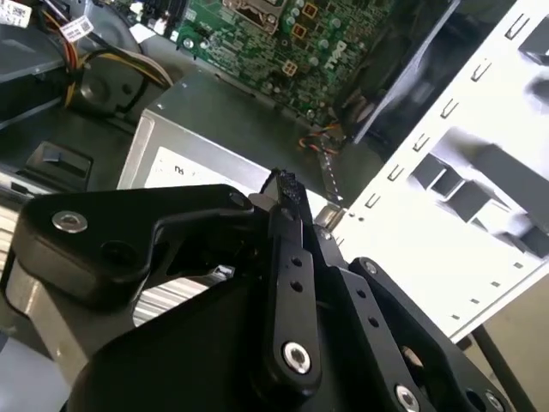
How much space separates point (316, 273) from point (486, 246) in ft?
1.429

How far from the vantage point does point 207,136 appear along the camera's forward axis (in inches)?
8.33

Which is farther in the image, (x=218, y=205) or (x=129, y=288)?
(x=218, y=205)

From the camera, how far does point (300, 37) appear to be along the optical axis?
302 mm

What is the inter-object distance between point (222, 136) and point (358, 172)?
0.094 meters

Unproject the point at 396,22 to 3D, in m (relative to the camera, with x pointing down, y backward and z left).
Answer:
(-0.129, -0.237, -0.087)

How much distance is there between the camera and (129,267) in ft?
0.222

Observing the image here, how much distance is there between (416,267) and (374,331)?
1.403ft

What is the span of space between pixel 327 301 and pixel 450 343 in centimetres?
3.4

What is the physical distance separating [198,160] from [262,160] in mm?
42

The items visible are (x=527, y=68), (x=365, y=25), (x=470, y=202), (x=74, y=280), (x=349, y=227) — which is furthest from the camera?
(x=470, y=202)

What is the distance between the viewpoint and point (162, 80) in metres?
0.319

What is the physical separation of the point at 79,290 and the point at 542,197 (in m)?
0.348

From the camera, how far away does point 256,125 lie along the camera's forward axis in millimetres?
276

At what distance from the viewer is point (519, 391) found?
1229mm

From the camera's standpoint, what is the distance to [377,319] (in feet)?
0.274

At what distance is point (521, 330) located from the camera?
176.7 centimetres

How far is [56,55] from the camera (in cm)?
27.8

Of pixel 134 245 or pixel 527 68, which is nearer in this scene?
pixel 134 245

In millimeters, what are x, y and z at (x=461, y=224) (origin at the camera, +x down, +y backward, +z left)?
(24, -427, -238)

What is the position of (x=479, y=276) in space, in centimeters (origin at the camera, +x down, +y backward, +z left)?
(10.1, -47.6, -29.2)

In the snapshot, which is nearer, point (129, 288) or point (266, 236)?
point (129, 288)

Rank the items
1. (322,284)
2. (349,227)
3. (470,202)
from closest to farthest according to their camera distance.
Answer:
(322,284) → (349,227) → (470,202)
